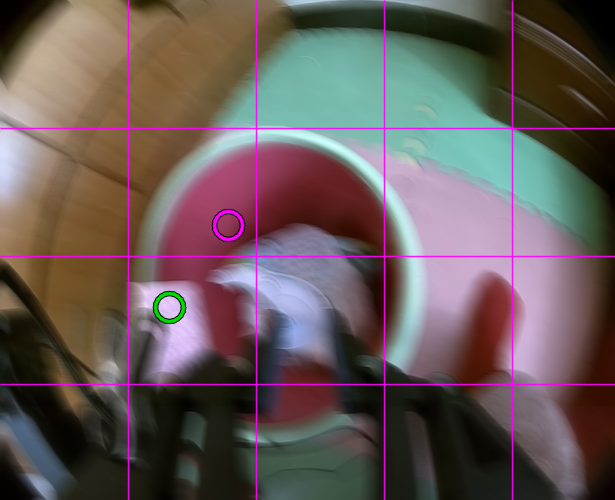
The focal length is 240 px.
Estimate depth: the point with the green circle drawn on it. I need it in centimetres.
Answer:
Around 13.1 cm.
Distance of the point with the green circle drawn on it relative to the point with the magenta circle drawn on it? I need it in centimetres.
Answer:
Around 16.5 cm.
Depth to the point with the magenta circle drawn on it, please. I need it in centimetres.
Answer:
Around 28.0 cm.
